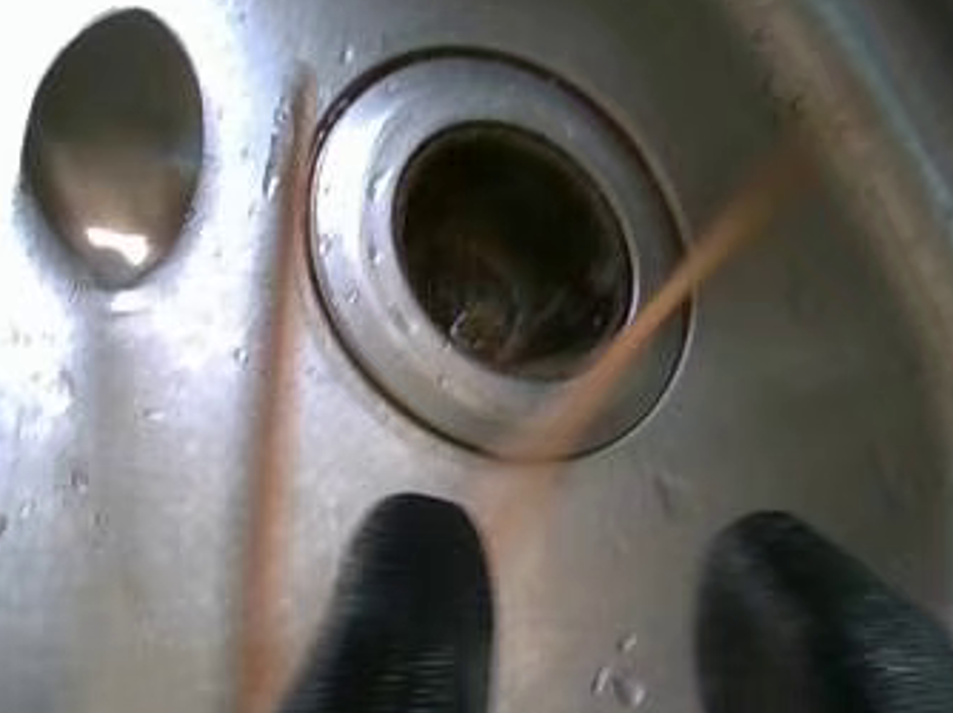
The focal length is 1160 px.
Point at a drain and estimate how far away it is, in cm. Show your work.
Pixel: (489, 232)
Edges: (345, 104), (594, 352)
Span in pixels = sqrt((594 - 345)^2 + (352 - 104)^2) = 351 px
Actual span: about 7.9 cm
Depth = focal length * actual span / span in pixels = 1160 * 7.9 / 351 = 26.1 cm
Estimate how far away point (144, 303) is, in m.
0.22
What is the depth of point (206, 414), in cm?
22.3
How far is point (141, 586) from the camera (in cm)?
21.0
